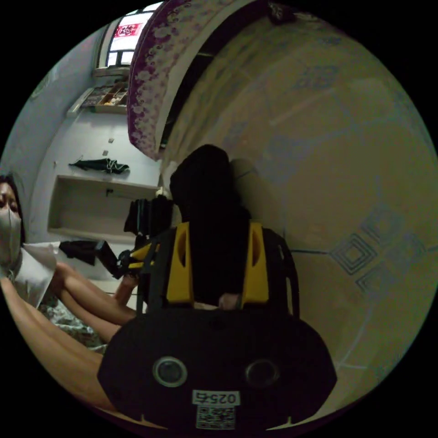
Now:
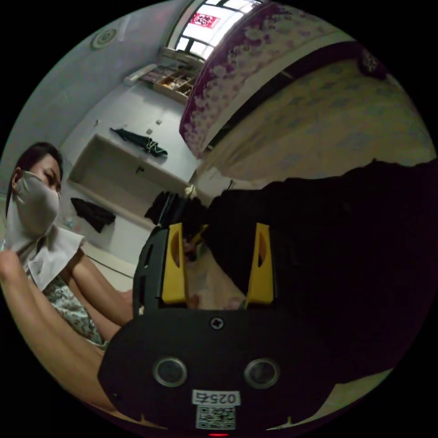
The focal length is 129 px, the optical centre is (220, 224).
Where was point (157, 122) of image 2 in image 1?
[110, 141]
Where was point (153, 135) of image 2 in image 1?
[109, 155]
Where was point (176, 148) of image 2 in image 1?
[135, 159]
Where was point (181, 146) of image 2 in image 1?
[139, 154]
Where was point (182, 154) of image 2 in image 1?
[142, 162]
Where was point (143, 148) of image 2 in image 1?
[105, 171]
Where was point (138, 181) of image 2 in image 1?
[111, 203]
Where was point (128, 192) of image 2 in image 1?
[105, 217]
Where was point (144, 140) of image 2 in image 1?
[103, 162]
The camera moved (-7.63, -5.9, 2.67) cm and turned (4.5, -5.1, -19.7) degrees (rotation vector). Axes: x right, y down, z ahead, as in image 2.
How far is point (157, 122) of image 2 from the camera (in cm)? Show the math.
In image 1: (110, 141)
Lens distortion: too large to triangulate
Depth: about 144.2 cm
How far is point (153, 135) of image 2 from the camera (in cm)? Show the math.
In image 1: (109, 155)
Lens distortion: too large to triangulate
Depth: about 144.6 cm
